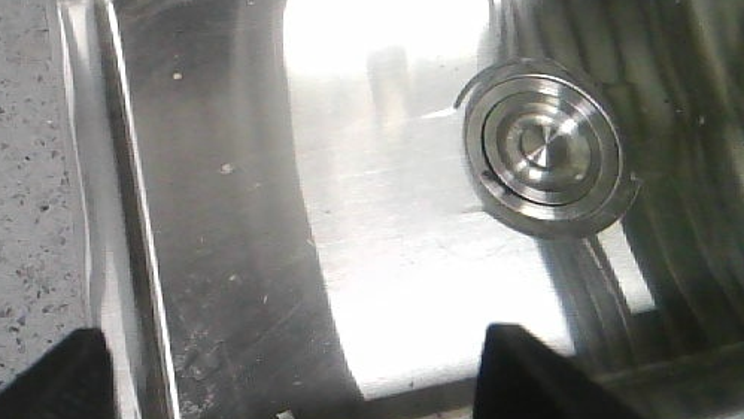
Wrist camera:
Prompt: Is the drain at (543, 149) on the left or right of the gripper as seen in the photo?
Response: The answer is right.

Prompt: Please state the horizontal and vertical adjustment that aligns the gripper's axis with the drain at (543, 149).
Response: Go 7.1 inches right and 3.6 inches down.

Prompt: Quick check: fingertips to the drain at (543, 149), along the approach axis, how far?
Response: It's 15.1 inches.

